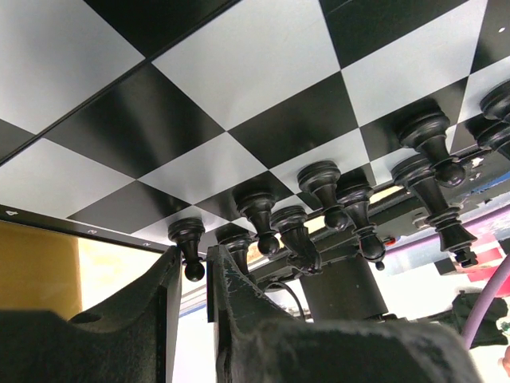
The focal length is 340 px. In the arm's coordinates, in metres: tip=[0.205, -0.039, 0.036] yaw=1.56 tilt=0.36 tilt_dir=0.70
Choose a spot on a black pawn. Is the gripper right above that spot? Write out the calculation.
Black pawn: pixel (509, 104)
Going straight down, the gripper lands at: (197, 241)
Offset right in the image: about 0.100 m
Offset up in the image: about 0.064 m
Image right, in the arm's axes = (cos(yaw), sin(yaw)) = (cos(1.56), sin(1.56)) = (0.011, 1.000)
Image up, in the arm's axes = (-sin(yaw), cos(yaw)) = (-1.000, 0.011)
Move = offset right * image right + offset up * image up = 0.100 * (0.011, 1.000) + 0.064 * (-1.000, 0.011) = (-0.063, 0.101) m
New position = tip + move = (0.205, -0.039) + (-0.063, 0.101) = (0.142, 0.062) m
Distance to move = sqrt((-0.063)^2 + 0.101^2) = 0.119 m
Lined up (within 0.02 m)? 0.119 >= 0.02, so no
